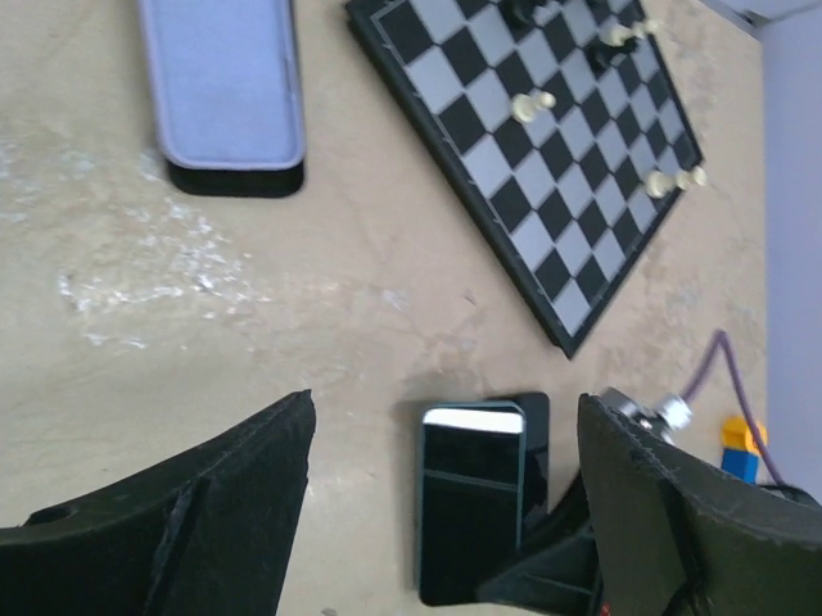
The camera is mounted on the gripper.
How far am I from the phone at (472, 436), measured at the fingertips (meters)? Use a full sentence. Measured at the fingertips, my distance to the phone at (472, 436) is 0.257 m.
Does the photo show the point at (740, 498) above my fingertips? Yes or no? No.
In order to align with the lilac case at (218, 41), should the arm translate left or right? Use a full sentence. To bring the tool in line with the lilac case at (218, 41), nudge it left.
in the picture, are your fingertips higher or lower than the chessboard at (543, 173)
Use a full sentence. In the picture, the fingertips appear lower than the chessboard at (543, 173).
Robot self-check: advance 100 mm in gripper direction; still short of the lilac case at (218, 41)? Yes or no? Yes
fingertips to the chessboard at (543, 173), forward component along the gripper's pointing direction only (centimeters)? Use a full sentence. Looking down the gripper's axis, the fingertips are behind the chessboard at (543, 173) by 30.3 cm.
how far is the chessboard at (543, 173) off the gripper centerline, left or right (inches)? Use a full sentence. Centering the tool tip on the chessboard at (543, 173) calls for a sideways translation of 2.6 in right.
